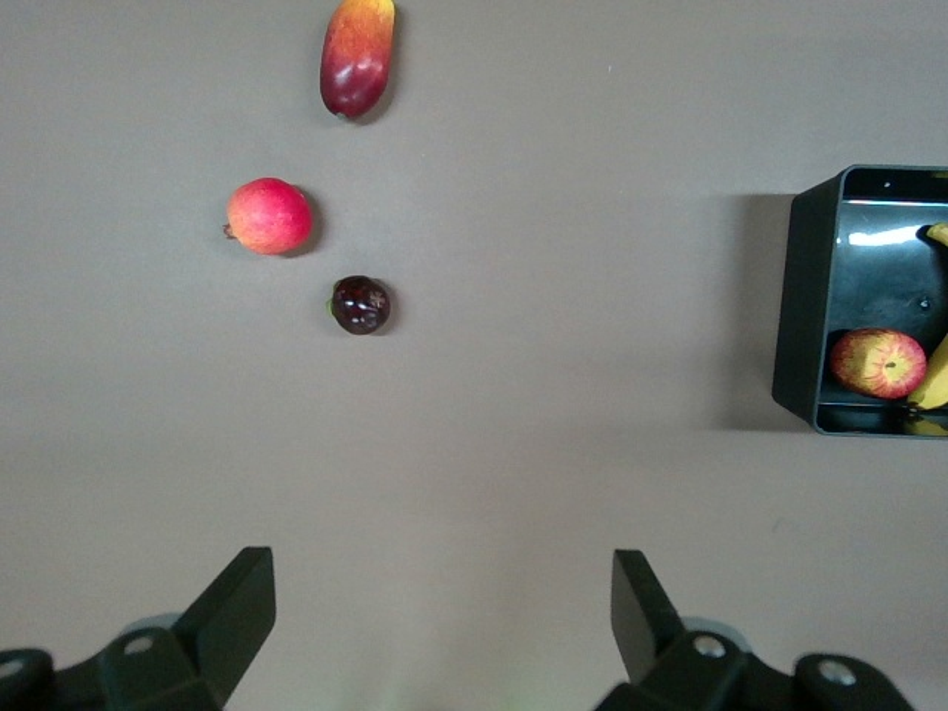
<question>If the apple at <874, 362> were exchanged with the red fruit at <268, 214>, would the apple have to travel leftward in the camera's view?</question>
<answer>yes</answer>
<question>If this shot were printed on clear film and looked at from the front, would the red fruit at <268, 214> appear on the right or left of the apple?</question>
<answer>left</answer>
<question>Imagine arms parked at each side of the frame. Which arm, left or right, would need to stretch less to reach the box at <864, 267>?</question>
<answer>right</answer>
